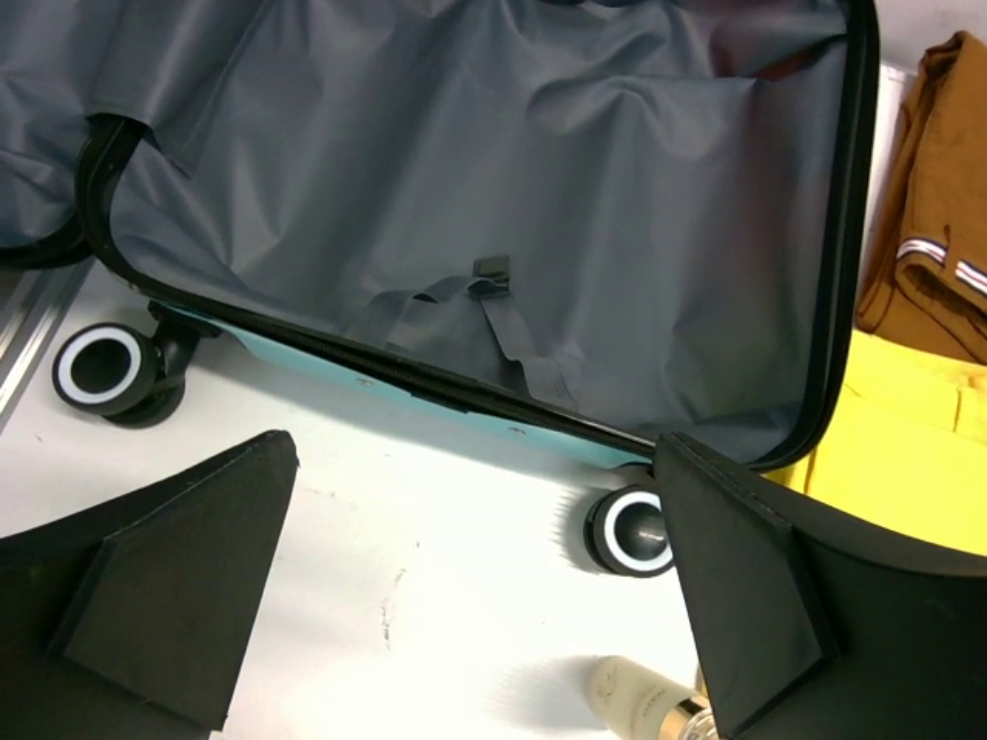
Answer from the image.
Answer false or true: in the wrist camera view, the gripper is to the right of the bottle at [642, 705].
false

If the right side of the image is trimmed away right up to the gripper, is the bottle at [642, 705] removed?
yes

